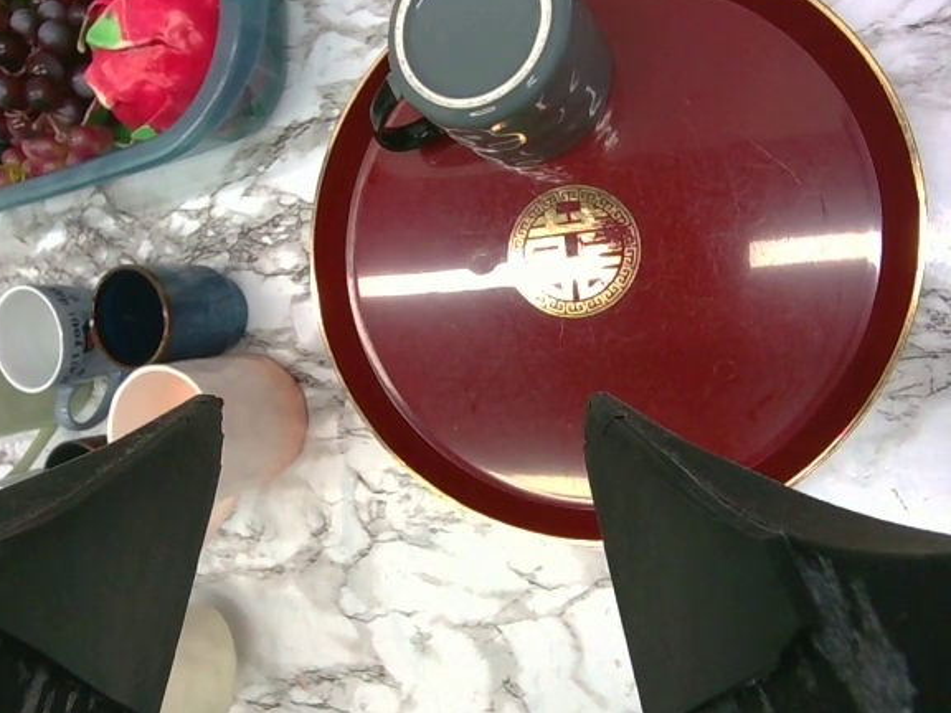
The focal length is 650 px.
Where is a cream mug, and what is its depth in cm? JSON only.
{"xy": [263, 420], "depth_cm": 38.2}
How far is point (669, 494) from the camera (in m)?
0.095
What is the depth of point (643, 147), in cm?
32.8
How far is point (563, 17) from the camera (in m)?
0.257
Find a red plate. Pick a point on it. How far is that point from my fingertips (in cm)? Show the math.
Where the fingertips would meet: at (400, 411), depth ≈ 14.9 cm
Red plate: at (725, 279), depth ≈ 31.6 cm
Ahead = object depth − fingertip depth = 31.6 − 14.9 = 16.7 cm
Right of the fingertips ≈ 15.2 cm
Down from the fingertips ≈ -4.2 cm
Straight-line distance = √(ahead² + right² + down²) = √(16.7² + 15.2² + (-4.2)²) = 23.0 cm
